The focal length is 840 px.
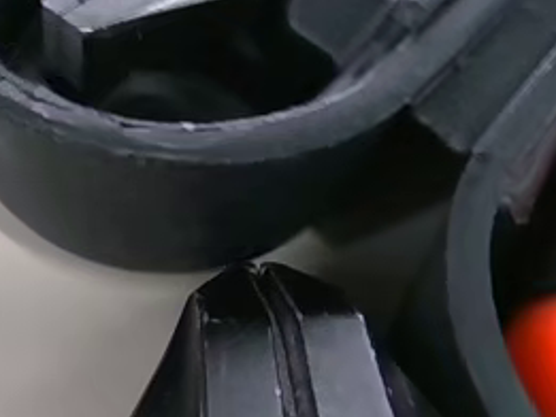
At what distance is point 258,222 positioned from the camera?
88mm

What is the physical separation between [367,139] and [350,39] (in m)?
0.014

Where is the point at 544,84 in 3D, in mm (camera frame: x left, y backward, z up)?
(-26, -88, 12)

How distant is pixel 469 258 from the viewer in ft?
0.259

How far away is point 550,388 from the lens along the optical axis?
0.084 metres

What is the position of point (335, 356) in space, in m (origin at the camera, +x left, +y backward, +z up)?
(-0.005, -0.075, -0.013)

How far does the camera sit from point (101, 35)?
0.268 feet

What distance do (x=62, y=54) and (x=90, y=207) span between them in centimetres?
1.6

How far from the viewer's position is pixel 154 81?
9.7 centimetres

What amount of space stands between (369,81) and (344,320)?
23 millimetres

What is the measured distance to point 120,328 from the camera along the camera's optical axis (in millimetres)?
96

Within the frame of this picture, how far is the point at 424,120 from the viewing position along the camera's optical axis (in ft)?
0.271

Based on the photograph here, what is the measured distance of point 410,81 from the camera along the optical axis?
82 mm

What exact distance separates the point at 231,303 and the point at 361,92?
0.023 metres

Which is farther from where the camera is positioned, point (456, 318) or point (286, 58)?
point (286, 58)

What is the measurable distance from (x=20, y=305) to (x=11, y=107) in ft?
0.105

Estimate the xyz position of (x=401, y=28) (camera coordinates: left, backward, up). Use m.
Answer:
(-0.012, -0.085, 0.017)

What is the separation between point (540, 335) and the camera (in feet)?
0.283

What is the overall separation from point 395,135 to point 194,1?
2.4cm

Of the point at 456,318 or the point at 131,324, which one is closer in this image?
the point at 456,318
